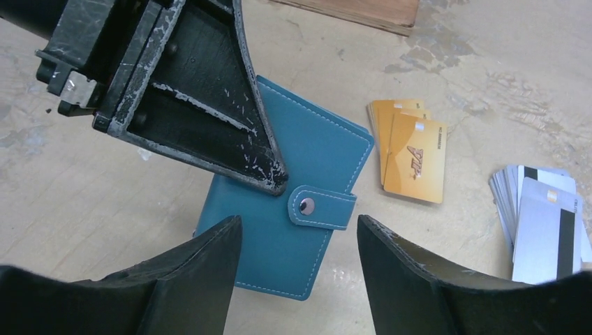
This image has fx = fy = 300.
Would you mind estimating how wide the thin credit card located at <414, 179> is in inches? No need to be exact. 2 inches.
which one closer to camera, the thin credit card located at <414, 179> or the card holder? The card holder.
